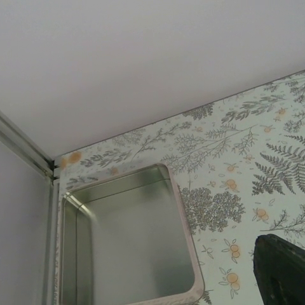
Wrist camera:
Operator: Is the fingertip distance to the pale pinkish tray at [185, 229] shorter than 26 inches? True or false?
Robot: true
